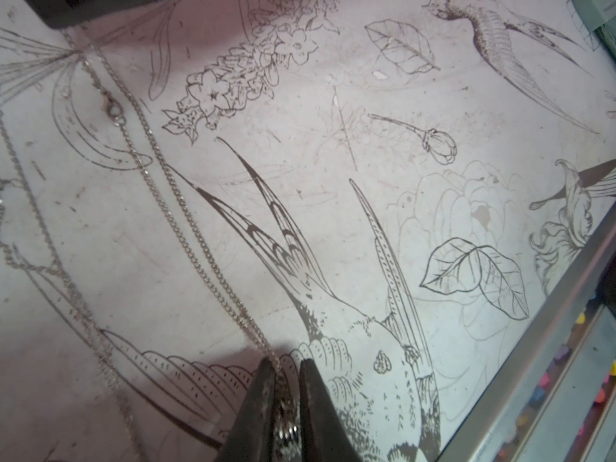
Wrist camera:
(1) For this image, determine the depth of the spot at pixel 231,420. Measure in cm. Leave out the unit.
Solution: 9.2
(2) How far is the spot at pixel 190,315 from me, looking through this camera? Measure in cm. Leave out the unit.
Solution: 9.4
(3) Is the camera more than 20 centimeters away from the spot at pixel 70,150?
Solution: No.
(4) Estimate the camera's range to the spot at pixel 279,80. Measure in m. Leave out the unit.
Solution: 0.124
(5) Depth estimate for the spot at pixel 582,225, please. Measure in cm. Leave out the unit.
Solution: 17.3
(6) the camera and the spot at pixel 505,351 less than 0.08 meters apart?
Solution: No.
